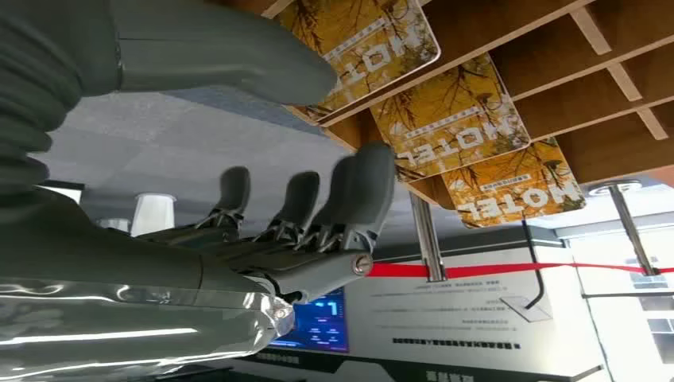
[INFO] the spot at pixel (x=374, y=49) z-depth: 14 centimetres
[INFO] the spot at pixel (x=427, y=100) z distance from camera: 19 centimetres
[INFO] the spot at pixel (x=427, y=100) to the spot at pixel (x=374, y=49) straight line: 5 centimetres
